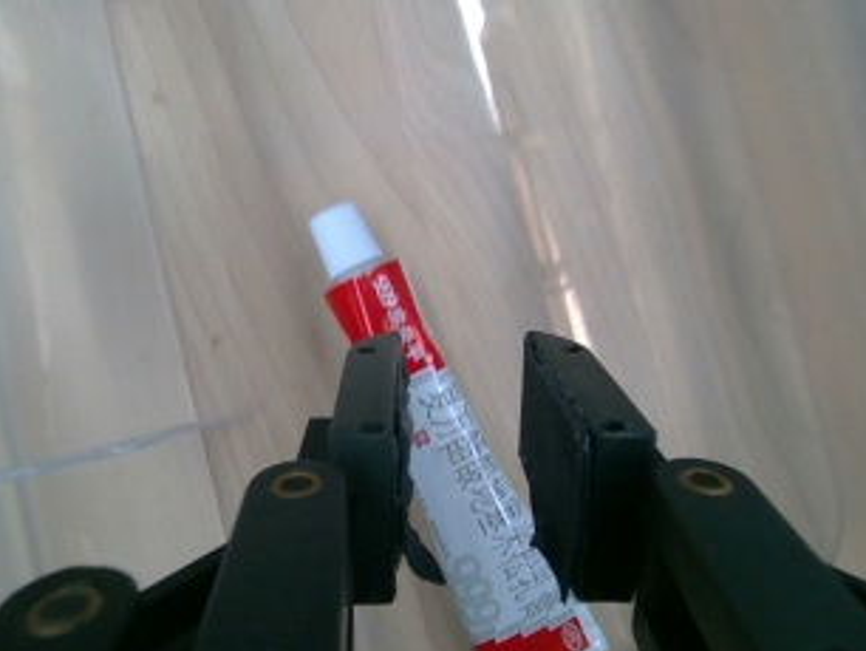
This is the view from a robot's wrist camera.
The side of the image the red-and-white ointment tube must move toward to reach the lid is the left.
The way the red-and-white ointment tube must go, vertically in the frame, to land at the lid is up.
